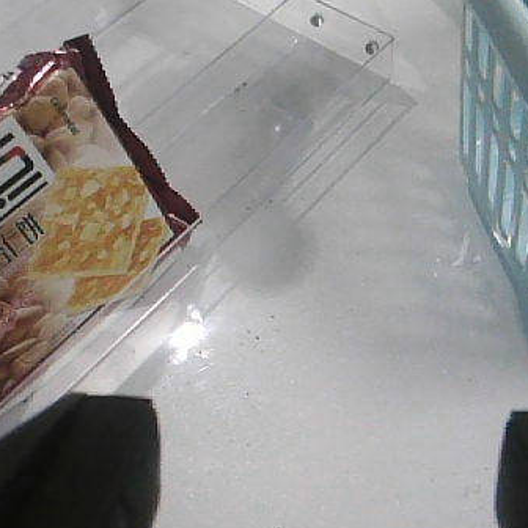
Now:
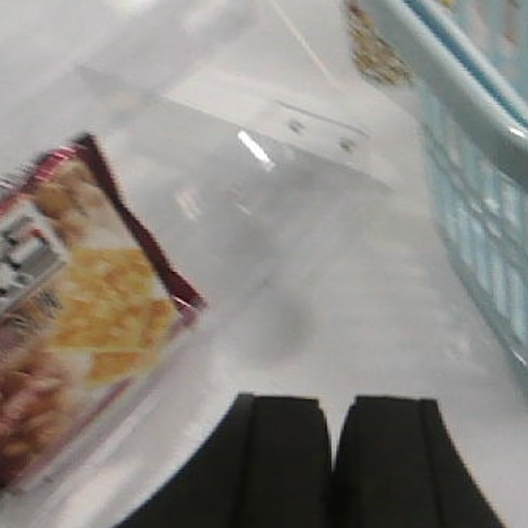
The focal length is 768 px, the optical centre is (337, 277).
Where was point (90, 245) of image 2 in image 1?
[78, 164]
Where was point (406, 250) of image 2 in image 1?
[422, 172]
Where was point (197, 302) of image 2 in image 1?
[192, 218]
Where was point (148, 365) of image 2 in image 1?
[136, 286]
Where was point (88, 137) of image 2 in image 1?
[82, 37]
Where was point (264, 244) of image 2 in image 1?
[268, 152]
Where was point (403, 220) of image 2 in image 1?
[420, 136]
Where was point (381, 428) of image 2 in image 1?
on the gripper
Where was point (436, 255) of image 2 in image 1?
[453, 180]
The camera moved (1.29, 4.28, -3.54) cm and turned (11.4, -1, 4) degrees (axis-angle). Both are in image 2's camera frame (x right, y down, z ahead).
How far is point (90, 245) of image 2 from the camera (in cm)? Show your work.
In image 1: (78, 164)
Lens distortion: small
With the camera's turn undone = (78, 164) rotated by (-11.4, 1, -4) degrees = (93, 335)
Disparity in y = 335 - 245 = 90 px
Pixels from centre = 335 - 277 = 58 px
Depth = (focal length × move down - pixels from centre × move ahead) / disparity = (768 × 4.28 - 58 × (-3.54)) / 90 = (3287.04 - (-205.32)) / 90 = 3492.36 / 90 = 38.8 cm
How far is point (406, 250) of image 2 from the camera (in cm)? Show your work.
In image 1: (422, 172)
Lens distortion: small
With the camera's turn undone = (422, 172) rotated by (-11.4, 1, -4) degrees = (433, 319)
Disparity in y = 319 - 250 = 69 px
Pixels from centre = 319 - 277 = 42 px
Depth = (focal length × move down - pixels from centre × move ahead) / disparity = (768 × 4.28 - 42 × (-3.54)) / 69 = (3287.04 - (-148.68)) / 69 = 3435.72 / 69 = 49.8 cm
